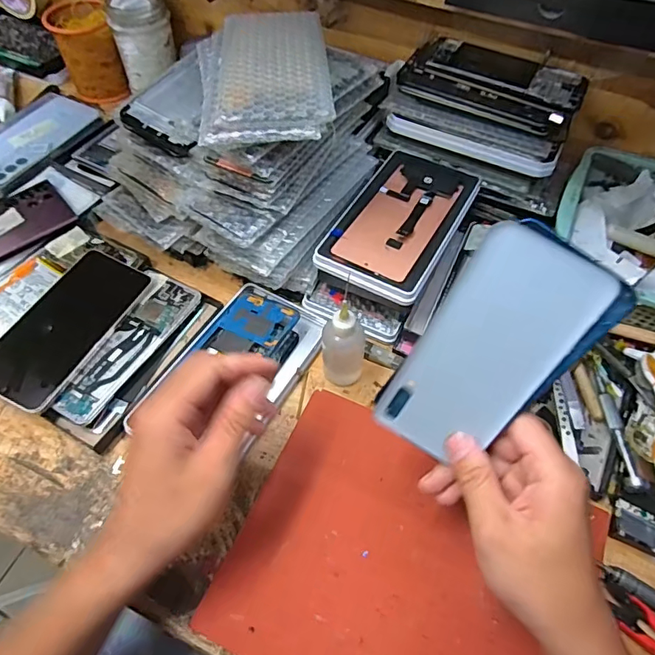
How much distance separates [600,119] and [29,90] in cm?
74.1

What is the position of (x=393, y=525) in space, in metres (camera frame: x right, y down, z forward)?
(0.051, 0.153, 0.372)

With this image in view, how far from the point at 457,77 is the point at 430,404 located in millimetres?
325

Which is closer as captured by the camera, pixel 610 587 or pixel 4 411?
pixel 610 587

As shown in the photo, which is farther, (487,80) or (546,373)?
(487,80)

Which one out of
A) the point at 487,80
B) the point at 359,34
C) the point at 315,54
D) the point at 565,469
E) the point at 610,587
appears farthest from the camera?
the point at 359,34

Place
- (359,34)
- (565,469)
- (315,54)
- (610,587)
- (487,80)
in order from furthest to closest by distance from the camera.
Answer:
(359,34)
(487,80)
(315,54)
(610,587)
(565,469)

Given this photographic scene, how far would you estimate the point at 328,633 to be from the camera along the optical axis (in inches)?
13.00

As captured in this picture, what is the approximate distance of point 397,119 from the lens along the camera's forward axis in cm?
50.0

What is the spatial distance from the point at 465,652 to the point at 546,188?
0.436 meters

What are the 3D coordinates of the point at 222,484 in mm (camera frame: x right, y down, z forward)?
(-62, 93, 285)

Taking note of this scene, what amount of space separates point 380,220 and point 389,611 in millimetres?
324

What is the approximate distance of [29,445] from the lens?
40.5cm

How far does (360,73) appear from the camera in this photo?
43.3cm

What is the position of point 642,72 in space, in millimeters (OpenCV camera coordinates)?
(292, -236, 448)

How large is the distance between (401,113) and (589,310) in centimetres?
32.3

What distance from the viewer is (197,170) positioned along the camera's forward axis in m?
0.433

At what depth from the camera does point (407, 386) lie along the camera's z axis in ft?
1.041

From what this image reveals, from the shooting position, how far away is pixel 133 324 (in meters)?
0.455

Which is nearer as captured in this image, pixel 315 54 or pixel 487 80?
pixel 315 54

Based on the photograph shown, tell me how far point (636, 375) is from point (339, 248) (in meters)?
0.281

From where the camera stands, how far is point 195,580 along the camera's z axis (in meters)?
0.352

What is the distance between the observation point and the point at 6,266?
48.2cm
